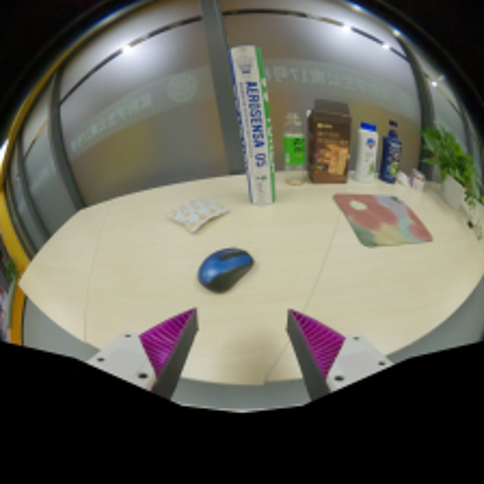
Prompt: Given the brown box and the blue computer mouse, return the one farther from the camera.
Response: the brown box

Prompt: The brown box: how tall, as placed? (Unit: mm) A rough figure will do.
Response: 239 mm

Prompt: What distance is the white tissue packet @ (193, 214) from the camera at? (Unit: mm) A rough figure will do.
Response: 411 mm

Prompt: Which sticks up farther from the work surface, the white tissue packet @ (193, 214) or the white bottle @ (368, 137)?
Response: the white bottle

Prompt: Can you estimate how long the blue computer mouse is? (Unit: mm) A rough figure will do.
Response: 77 mm

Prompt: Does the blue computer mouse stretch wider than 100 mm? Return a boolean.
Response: false

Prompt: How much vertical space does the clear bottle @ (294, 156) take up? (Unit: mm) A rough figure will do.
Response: 191 mm

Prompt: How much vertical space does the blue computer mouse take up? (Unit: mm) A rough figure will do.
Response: 39 mm

